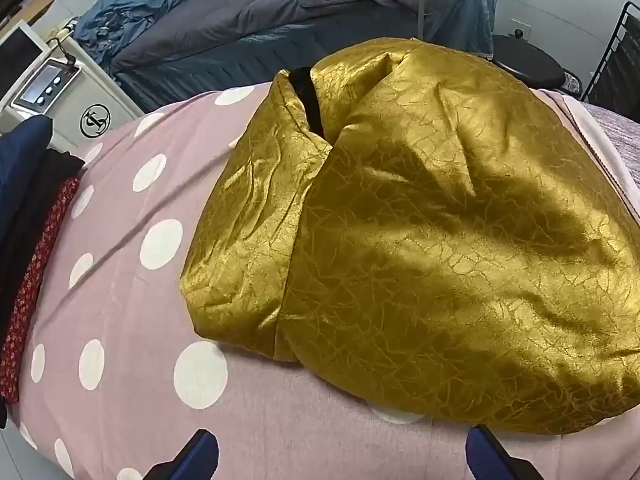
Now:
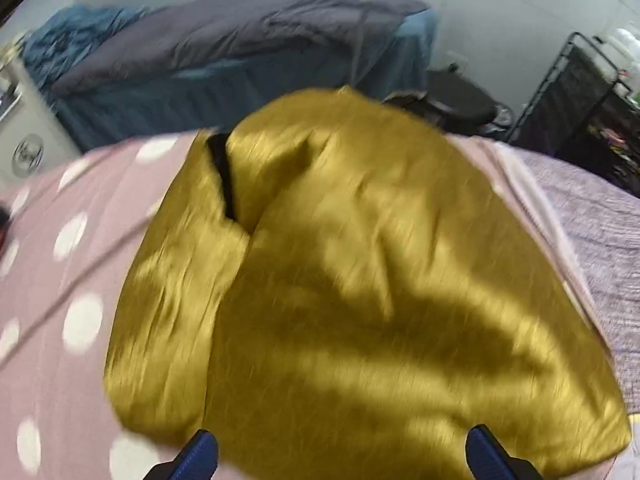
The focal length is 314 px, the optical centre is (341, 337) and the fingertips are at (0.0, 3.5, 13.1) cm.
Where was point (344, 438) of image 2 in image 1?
[425, 317]
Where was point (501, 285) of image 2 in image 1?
[570, 180]
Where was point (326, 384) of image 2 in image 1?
[409, 262]
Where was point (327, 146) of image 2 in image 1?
[405, 59]
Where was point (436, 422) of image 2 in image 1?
[515, 304]
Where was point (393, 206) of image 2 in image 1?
[468, 103]
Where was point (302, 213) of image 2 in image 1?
[385, 106]
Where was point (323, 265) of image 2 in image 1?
[406, 147]
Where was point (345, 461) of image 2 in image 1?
[424, 342]
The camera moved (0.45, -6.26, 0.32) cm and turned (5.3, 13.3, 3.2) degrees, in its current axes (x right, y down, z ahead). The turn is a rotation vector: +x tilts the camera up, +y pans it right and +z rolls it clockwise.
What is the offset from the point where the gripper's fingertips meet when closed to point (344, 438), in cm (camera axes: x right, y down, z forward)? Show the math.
In image 1: (425, 317)
Lens distortion: small
With the camera's turn undone = (425, 317) rotated by (-5.3, -13.3, -3.2) degrees = (350, 344)
Disparity in y = 344 - 438 = -94 px
Pixels from centre = 344 - 337 = 7 px
Depth = (focal length * move down - pixels from centre * move ahead) / disparity = (314 * (-6.26) - 7 * 0.32) / (-94) = (-1965.64 - 2.24) / (-94) = -1967.88 / (-94) = 20.9 cm
Right of the camera ~ 0.2 cm
Down from the camera ~ 7.0 cm
Offset = (right, down, depth) - fingertips = (0.2, 7.0, 20.9) - (0.0, 3.5, 13.1) = (0.2, 3.5, 7.8) cm
Between the fingers? no
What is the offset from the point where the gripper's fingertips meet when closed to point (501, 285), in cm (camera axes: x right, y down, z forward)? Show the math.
In image 1: (570, 180)
Lens distortion: too large to triangulate
Estimated depth ~ 18.2 cm
Right of the camera ~ 10.3 cm
Down from the camera ~ -3.4 cm
Offset = (right, down, depth) - fingertips = (10.3, -3.4, 18.2) - (0.0, 3.5, 13.1) = (10.3, -6.9, 5.1) cm
Between the fingers? no
